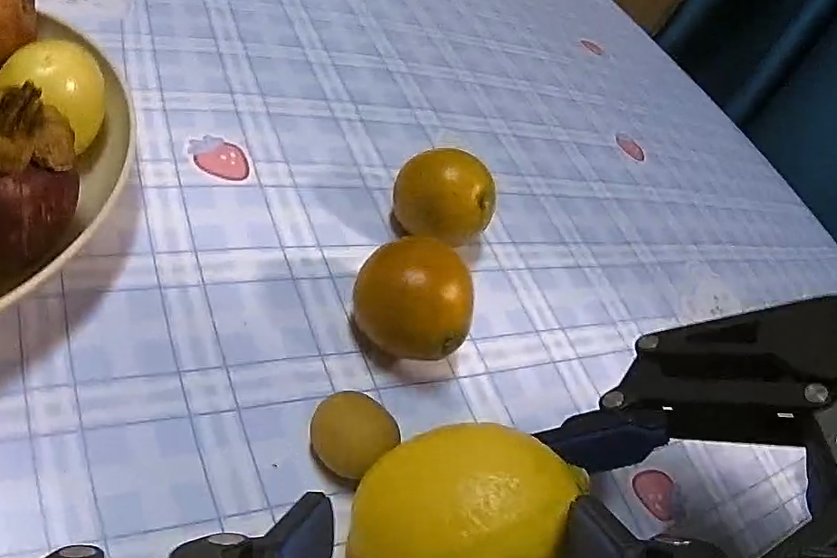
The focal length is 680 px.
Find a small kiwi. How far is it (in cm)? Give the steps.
Pixel: (354, 434)
Endpoints: (318, 463), (380, 404)
Apparent size = √((380 - 318)² + (463 - 404)²) = 86 px
Physical size ≈ 2.4 cm
Depth = focal length · physical size / apparent size = 680 · 2.4 / 86 = 19.0 cm
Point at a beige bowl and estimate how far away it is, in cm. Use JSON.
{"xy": [103, 181], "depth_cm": 18.7}
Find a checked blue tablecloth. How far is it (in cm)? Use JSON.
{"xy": [280, 54], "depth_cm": 30.1}
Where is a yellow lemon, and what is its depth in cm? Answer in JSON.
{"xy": [465, 522], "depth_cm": 13.8}
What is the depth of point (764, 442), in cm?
17.2
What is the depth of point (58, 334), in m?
0.17
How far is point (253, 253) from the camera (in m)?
0.22
